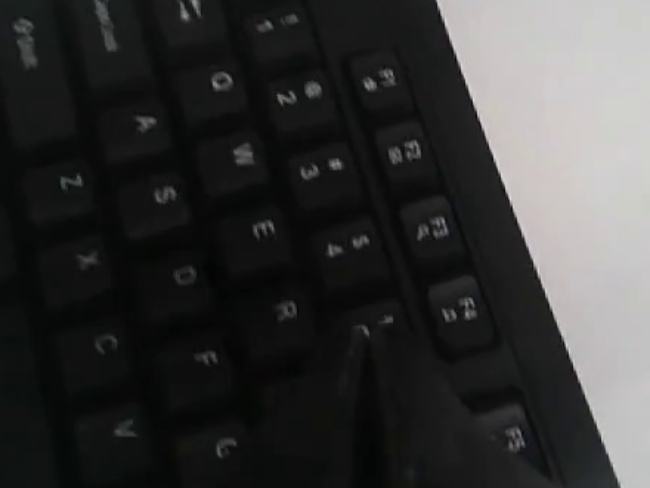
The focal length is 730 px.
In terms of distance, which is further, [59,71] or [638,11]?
[638,11]

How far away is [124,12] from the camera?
175mm

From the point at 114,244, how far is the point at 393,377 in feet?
0.296

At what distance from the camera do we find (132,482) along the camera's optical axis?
15.3 centimetres

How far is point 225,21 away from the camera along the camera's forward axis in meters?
0.174

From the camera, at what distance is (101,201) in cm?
16.7

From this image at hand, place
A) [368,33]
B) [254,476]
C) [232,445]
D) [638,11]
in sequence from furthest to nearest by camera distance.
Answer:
[638,11] → [368,33] → [232,445] → [254,476]

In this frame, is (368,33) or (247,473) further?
(368,33)

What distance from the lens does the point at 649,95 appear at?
190mm

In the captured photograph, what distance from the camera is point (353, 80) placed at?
0.555 ft

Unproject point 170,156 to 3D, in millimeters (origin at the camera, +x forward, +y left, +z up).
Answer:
(168, 35, 20)

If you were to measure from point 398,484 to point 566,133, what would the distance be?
0.140 m

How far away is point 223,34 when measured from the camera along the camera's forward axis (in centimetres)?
17.3

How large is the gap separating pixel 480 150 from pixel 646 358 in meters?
0.066

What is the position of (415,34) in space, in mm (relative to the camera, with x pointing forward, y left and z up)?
(174, -22, 51)

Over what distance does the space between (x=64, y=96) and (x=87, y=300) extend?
0.158ft

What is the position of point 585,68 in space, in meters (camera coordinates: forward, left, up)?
(0.192, -0.070, 0.047)

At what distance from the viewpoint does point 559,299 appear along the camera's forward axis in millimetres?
181

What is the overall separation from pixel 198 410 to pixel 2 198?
6.5cm

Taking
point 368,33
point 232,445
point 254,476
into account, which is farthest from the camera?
point 368,33

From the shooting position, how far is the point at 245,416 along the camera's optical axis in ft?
0.512

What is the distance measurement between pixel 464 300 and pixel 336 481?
92 millimetres

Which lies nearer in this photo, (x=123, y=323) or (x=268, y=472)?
(x=268, y=472)
